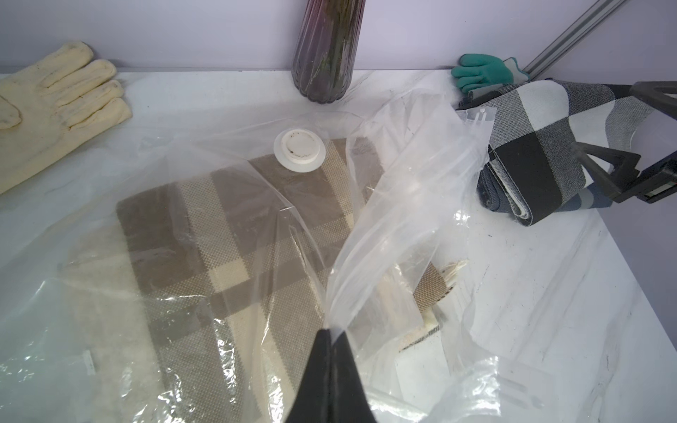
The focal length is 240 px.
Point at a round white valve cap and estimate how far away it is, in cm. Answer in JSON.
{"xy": [299, 148], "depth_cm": 28.5}
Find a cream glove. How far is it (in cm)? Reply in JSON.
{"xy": [57, 104], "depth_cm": 30.1}
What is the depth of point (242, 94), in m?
0.381
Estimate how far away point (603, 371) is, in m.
0.382
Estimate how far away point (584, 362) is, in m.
0.379
